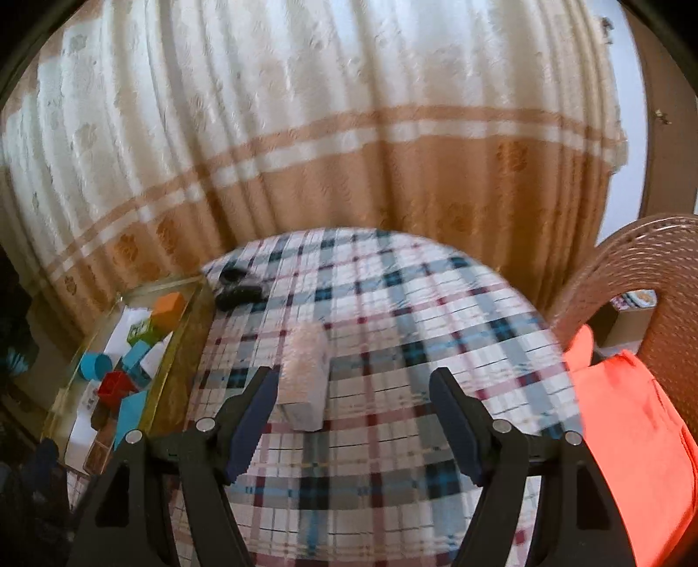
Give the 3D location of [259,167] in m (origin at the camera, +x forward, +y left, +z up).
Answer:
(0.404, 0.160, 0.231)

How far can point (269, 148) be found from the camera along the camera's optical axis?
1.250ft

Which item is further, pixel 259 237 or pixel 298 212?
pixel 259 237

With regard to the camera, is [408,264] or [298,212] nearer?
[408,264]

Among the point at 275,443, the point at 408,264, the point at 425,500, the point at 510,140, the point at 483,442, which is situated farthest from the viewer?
the point at 510,140

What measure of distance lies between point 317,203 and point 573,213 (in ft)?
1.848

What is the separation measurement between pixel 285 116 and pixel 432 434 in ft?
1.543

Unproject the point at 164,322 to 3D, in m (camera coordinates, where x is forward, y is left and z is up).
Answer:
(0.271, 0.232, -0.027)

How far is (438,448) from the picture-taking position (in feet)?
0.492

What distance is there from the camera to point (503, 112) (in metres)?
0.403

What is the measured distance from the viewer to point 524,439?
2.41 inches

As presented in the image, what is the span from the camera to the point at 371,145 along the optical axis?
1.408 ft

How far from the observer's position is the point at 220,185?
0.436 m

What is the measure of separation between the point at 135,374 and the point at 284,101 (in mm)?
445

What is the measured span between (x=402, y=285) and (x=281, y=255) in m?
0.199

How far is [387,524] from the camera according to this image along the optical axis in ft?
0.383

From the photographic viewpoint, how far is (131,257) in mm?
523

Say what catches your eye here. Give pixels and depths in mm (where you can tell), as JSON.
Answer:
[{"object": "pale pink box", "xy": [304, 375], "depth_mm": 175}, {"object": "wicker chair", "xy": [646, 279]}]
